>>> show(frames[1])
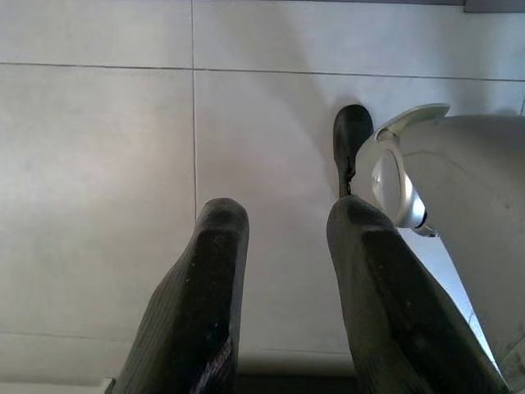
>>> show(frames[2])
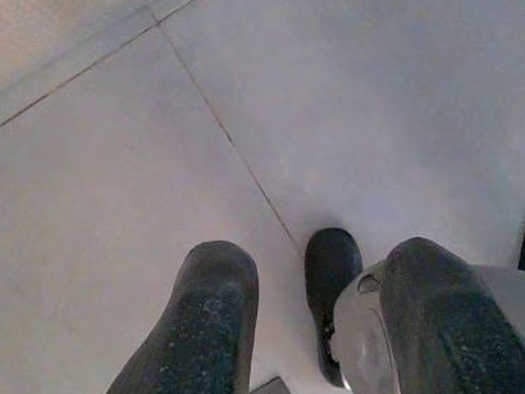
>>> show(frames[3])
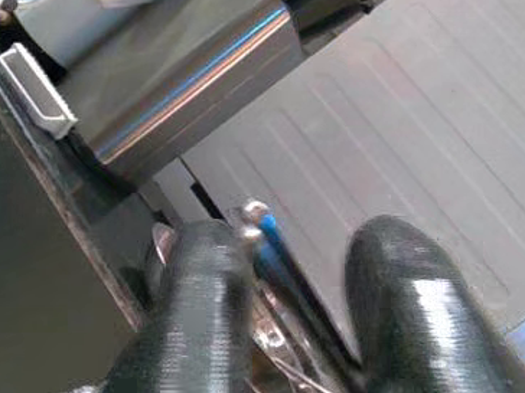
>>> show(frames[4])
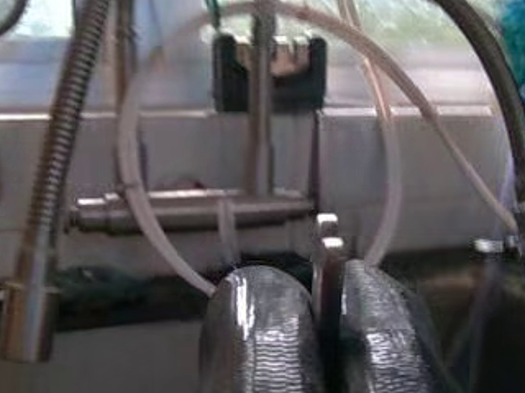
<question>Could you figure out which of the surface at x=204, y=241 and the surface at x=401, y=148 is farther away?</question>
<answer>surface at x=401, y=148</answer>
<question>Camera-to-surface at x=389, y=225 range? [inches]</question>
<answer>21.3</answer>
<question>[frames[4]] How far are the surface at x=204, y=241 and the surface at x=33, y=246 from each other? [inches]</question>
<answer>7.7</answer>
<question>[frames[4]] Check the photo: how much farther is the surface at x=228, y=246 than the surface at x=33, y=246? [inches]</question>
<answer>6.3</answer>
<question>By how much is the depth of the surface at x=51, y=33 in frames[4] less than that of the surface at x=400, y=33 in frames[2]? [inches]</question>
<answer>4.5</answer>
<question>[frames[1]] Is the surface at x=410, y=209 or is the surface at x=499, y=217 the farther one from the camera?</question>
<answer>surface at x=410, y=209</answer>
